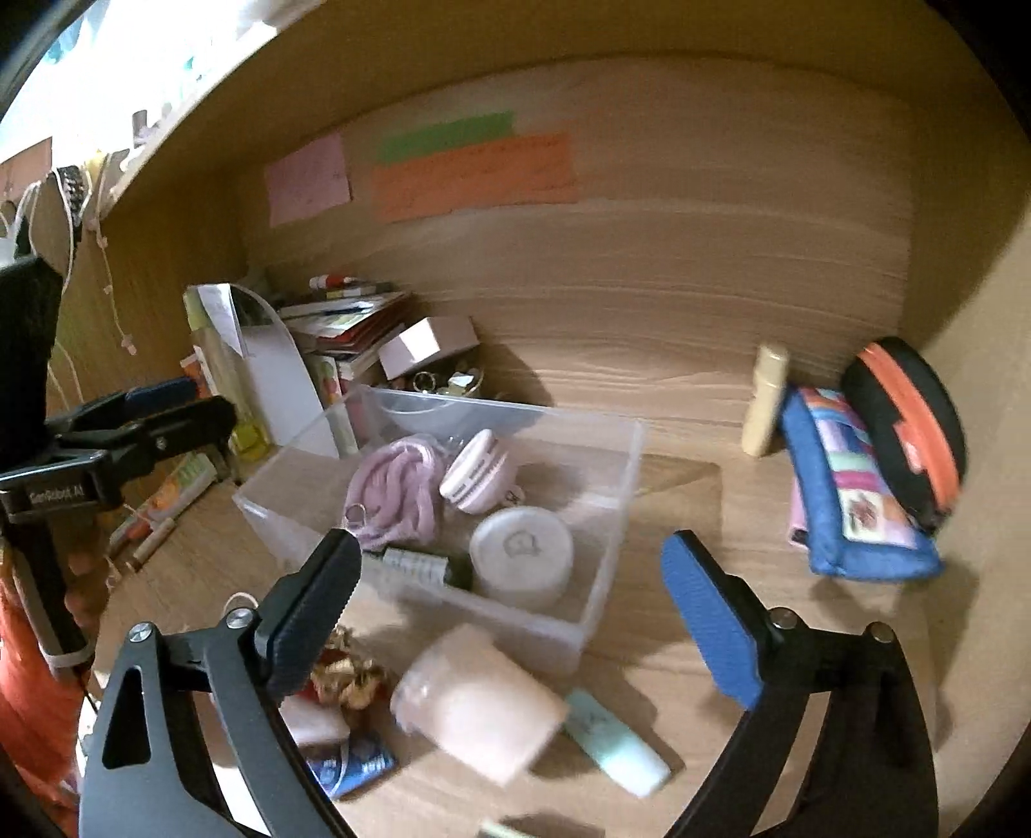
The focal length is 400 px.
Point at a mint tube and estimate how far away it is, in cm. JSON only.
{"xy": [619, 742], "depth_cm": 14.6}
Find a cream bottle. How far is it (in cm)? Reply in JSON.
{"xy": [764, 400], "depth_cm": 27.8}
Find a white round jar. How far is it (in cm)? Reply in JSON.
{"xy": [522, 555], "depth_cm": 23.4}
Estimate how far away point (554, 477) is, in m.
0.324
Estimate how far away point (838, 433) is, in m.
0.220
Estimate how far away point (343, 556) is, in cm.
9.3
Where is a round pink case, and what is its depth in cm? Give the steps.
Position in the image: (481, 474)
Edges: (456, 509), (506, 446)
Size in the image = √((506 − 456)² + (509 − 446)²) = 80 px
Real size ≈ 5.7 cm
Depth = focal length × real size ÷ size in the image = 400 × 5.7 ÷ 80 = 28.5 cm
